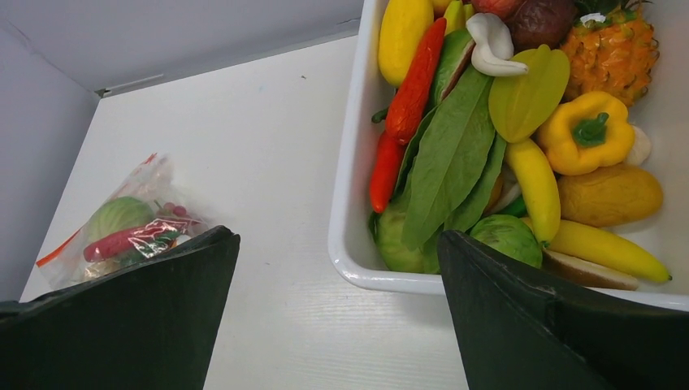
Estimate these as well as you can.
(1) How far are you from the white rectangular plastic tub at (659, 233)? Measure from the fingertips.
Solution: approx 14.0 inches
